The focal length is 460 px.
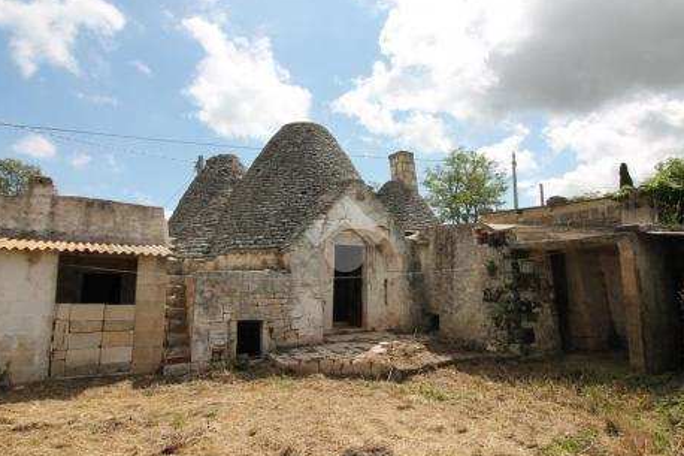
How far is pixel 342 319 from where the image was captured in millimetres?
12412

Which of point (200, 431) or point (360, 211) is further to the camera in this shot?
point (360, 211)

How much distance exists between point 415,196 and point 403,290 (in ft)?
12.9

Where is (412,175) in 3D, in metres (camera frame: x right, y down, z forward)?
(2.39, -1.75, 15.38)

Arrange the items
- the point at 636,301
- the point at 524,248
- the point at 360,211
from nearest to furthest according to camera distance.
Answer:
the point at 636,301 → the point at 524,248 → the point at 360,211

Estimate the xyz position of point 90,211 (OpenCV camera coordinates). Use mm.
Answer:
(-5601, -356, 10217)

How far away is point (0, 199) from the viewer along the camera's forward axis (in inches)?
379

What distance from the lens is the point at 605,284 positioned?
916cm

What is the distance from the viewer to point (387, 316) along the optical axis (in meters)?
11.4

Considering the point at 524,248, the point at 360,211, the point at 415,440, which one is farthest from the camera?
the point at 360,211

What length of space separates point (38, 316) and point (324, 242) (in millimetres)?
5845

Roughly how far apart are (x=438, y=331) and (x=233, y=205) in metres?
6.34

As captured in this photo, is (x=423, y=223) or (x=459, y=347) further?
(x=423, y=223)

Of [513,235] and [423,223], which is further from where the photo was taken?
[423,223]

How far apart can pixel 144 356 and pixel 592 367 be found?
330 inches

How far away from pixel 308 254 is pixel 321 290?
0.88m

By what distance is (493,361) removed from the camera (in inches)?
347

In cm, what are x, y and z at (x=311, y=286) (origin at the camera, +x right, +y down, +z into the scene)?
(-68, 132, 1025)

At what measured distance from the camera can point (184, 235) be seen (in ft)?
41.5

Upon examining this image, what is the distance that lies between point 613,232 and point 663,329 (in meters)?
1.69

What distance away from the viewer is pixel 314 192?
11.5 metres

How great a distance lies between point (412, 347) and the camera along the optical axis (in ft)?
30.9

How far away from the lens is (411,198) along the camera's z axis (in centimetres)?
1422
